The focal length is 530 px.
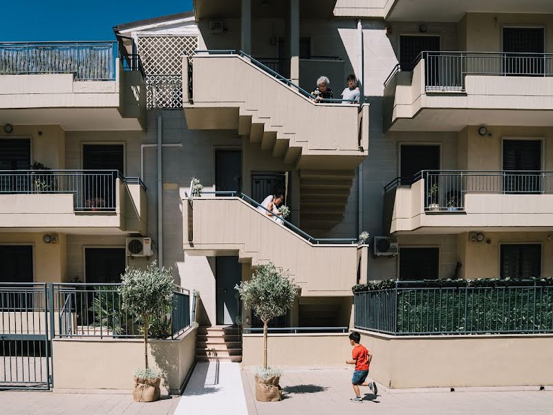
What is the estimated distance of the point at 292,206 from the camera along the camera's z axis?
50.5ft

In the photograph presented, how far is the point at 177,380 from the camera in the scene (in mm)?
10853

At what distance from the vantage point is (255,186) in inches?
628

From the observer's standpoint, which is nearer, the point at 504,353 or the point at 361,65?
the point at 504,353

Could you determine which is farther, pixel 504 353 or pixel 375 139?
pixel 375 139

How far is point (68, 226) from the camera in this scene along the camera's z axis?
14.5 m

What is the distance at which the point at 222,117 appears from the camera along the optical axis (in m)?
14.7

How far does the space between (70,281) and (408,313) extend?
1020 cm

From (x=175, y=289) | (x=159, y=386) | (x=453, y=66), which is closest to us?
(x=159, y=386)

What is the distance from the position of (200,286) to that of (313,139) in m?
5.87

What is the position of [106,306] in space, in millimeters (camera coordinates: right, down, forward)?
(-3765, 2177, 11748)

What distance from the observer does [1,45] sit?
14.7 meters

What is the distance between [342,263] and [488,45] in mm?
8195

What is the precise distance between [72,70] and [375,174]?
926 centimetres

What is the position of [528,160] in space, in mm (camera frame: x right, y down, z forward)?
(7777, -1440, 16253)

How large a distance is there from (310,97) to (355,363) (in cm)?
690

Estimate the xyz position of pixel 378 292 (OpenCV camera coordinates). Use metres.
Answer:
(2.33, 1.93, 12.06)

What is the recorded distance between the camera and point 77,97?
14510 mm

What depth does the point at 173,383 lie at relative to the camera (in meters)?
10.9

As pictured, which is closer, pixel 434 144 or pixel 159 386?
pixel 159 386

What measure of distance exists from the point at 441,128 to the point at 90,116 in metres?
10.4

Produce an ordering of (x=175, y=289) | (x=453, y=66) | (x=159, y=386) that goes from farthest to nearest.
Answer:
(x=453, y=66) → (x=175, y=289) → (x=159, y=386)

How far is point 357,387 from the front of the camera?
1029cm
